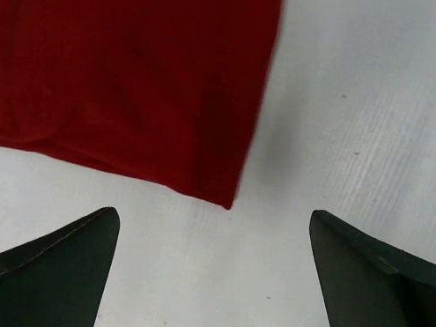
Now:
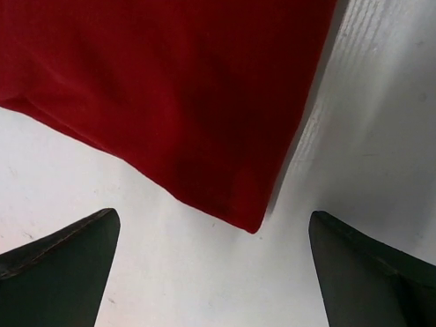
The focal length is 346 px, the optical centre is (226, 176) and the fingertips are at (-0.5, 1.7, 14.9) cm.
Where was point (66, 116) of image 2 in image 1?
[88, 146]
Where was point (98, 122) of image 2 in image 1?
[118, 147]
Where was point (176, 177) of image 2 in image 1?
[183, 179]
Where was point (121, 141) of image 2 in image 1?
[138, 159]
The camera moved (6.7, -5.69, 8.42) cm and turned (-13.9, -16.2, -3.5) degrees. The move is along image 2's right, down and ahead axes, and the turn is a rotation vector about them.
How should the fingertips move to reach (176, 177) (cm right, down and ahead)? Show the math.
In image 1: (183, 179)
Lens distortion: small
Without the rotation = (183, 179) rotated by (13.9, 16.2, 3.5) degrees = (285, 93)
Disparity in x = 285 - 176 = 109 px
Pixels from centre = 285 - 226 = 59 px
Depth = (focal length · move right - pixels from centre · move ahead) / disparity = (346 · 6.7 - 59 · 8.42) / 109 = (2318.2 - 496.78) / 109 = 1821.42 / 109 = 16.7 cm
Right of the camera = (x - centre x) · depth / focal length = (176 - 226) · 16.7 / 346 = -2.4 cm
Down from the camera = (y - centre y) · depth / focal length = (177 - 176) · 16.7 / 346 = 0.0 cm
From the fingertips = (right, down, depth) - fingertips = (-2.4, 0.0, 16.7) - (-0.5, 1.7, 14.9) = (-1.9, -1.7, 1.8) cm
Between the fingers? no
